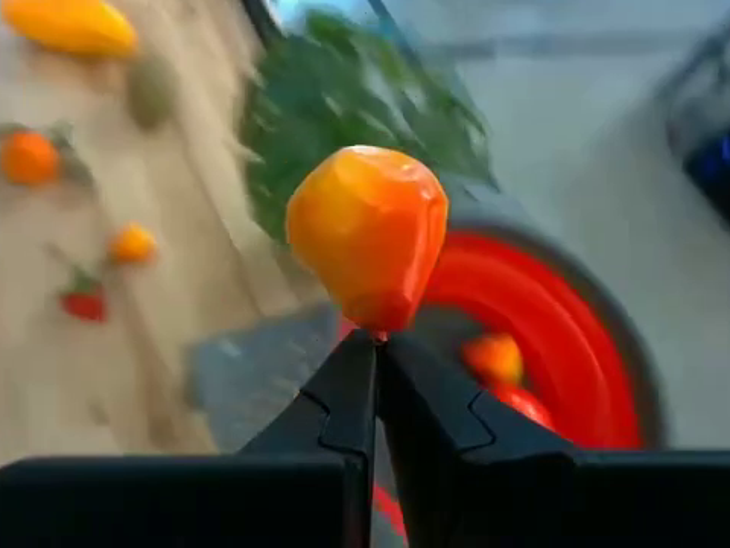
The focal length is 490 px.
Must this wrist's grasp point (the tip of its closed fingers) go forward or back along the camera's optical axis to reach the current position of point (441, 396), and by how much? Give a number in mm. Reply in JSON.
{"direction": "back", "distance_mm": 36}

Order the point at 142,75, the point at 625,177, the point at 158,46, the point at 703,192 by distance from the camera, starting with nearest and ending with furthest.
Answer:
the point at 142,75 → the point at 158,46 → the point at 625,177 → the point at 703,192

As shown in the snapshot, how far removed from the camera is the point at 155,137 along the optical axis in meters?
0.486

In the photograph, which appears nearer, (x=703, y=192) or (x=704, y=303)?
(x=704, y=303)

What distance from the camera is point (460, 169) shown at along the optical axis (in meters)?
0.349

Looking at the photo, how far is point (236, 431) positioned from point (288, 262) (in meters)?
0.233

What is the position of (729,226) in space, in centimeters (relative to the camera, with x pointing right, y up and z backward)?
(174.1, 22.9, -244.5)

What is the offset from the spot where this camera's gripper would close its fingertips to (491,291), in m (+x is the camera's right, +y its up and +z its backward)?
(0.076, 0.007, -0.213)

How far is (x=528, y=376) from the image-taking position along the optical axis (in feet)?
1.073

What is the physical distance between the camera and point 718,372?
195.7 centimetres

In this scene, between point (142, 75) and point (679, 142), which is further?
point (679, 142)

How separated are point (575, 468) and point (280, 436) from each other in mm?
37

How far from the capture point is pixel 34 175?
408 mm

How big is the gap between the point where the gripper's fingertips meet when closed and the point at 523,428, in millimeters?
48

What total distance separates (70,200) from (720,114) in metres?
2.961

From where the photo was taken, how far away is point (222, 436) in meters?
0.264

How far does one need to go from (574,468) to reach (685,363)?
2.238 meters

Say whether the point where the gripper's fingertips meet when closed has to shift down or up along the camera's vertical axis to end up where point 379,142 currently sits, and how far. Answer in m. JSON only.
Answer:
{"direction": "up", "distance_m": 0.095}

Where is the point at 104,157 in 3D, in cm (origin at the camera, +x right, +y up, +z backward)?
(-24.9, 11.1, -45.7)

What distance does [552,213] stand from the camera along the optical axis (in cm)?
202.5

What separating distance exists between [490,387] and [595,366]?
0.064 metres

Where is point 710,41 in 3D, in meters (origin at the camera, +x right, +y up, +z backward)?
(1.716, 1.153, -2.528)

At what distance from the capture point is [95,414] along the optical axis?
0.363 metres

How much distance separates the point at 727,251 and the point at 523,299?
100.31 inches

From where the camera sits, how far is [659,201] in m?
2.319

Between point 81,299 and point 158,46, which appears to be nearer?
point 81,299

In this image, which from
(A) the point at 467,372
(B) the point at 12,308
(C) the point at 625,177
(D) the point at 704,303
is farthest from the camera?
(C) the point at 625,177
